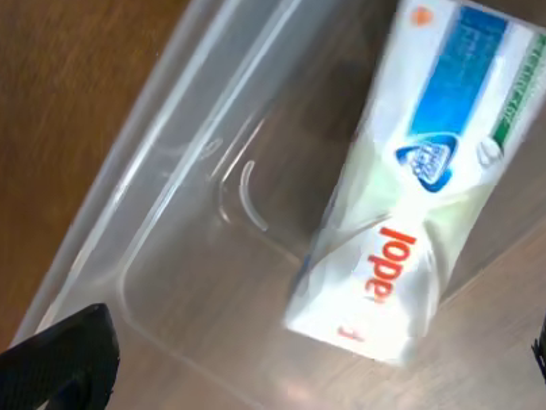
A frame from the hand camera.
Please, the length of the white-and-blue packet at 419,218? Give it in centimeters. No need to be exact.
12 cm
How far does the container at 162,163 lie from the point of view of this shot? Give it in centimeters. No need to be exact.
19 cm
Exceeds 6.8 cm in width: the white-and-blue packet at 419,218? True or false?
false
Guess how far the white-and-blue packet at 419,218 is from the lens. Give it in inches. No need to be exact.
5 in
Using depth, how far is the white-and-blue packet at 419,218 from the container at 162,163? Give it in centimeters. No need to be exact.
11 cm
